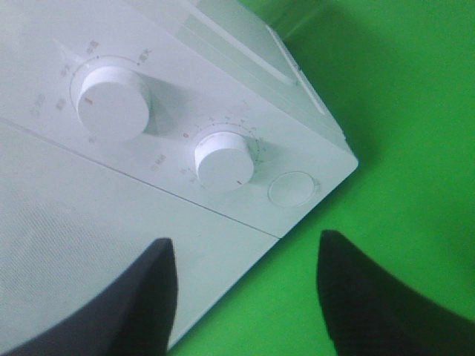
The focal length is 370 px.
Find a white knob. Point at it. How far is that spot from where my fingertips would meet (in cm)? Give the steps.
Where the fingertips would meet: pixel (238, 261), depth ≈ 12.0 cm
White knob: pixel (113, 107), depth ≈ 19.6 cm
Ahead = object depth − fingertip depth = 19.6 − 12.0 = 7.6 cm
Right of the fingertips ≈ -6.6 cm
Down from the fingertips ≈ -6.1 cm
Total distance = √(ahead² + right² + down²) = √(7.6² + (-6.6)² + (-6.1)²) = 11.8 cm
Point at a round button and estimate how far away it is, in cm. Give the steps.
Position in the image: (292, 188)
Opposite edges: (269, 189), (315, 189)
Size in the image = 315 − 269 = 46 px
Real size ≈ 3.4 cm
Distance from the camera = focal length × real size ÷ size in the image = 370 × 3.4 ÷ 46 = 27.3 cm
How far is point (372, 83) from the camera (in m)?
0.329
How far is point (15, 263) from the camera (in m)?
0.279
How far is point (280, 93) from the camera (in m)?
0.256
